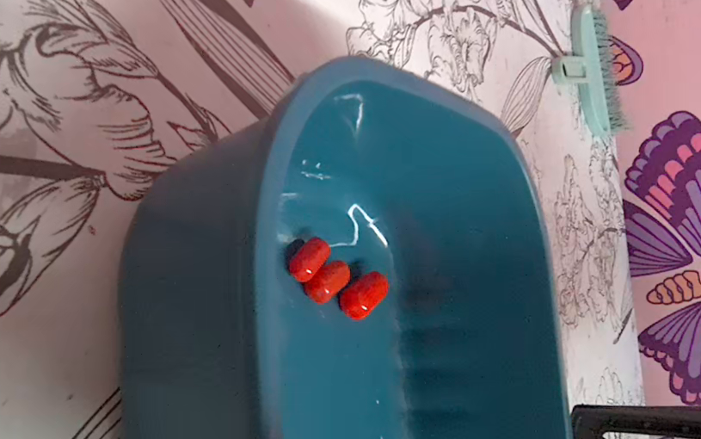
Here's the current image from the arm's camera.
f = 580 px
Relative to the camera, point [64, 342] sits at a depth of 13.4 cm.
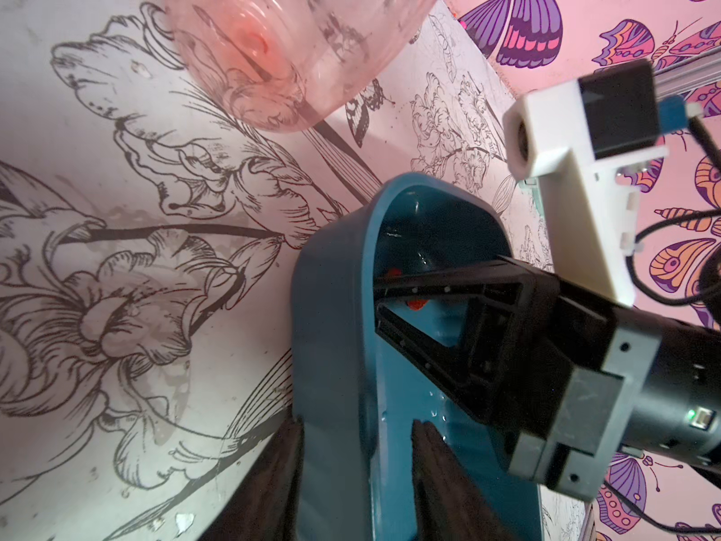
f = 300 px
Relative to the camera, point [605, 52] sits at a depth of 48.3 cm.
